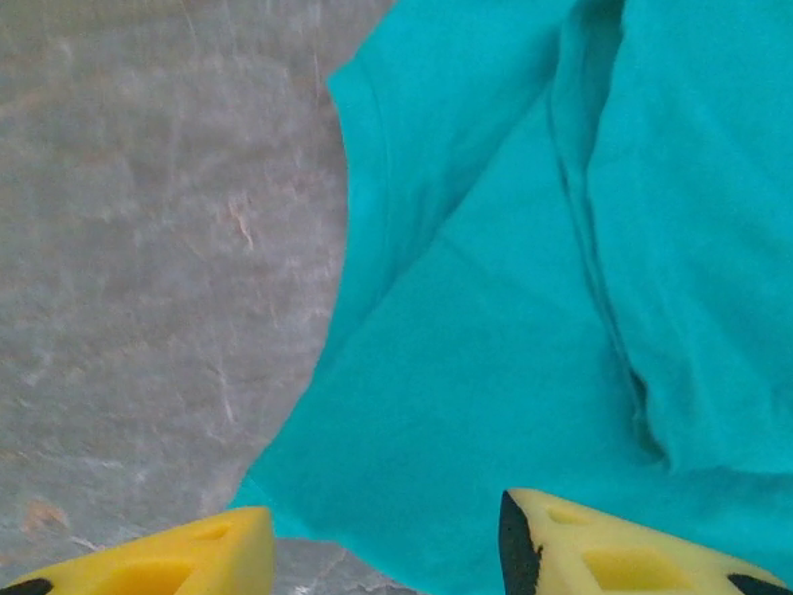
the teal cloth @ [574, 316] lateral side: Right.
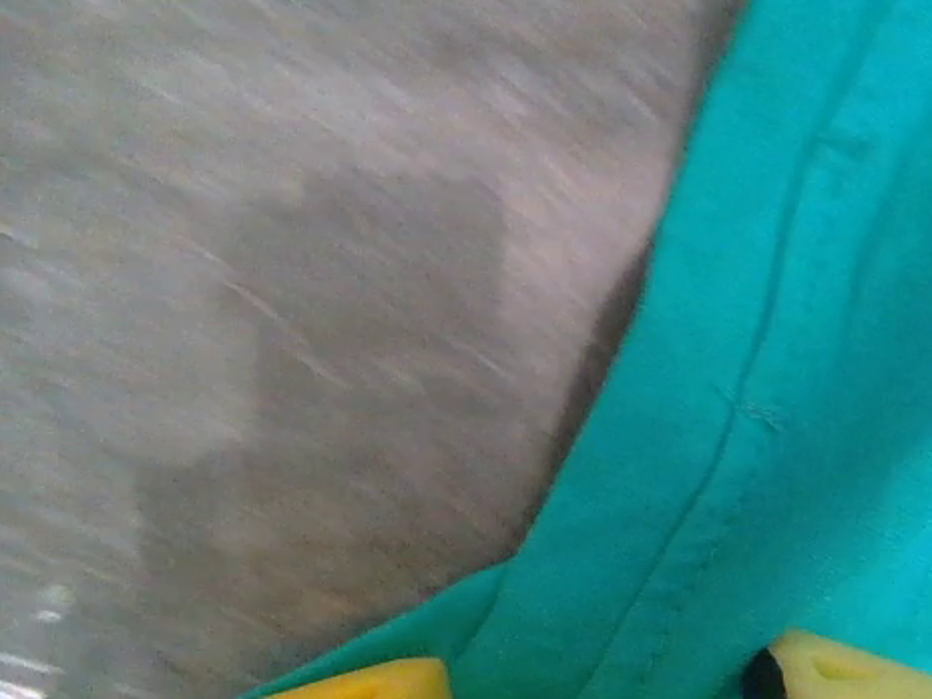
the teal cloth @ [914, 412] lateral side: Right.
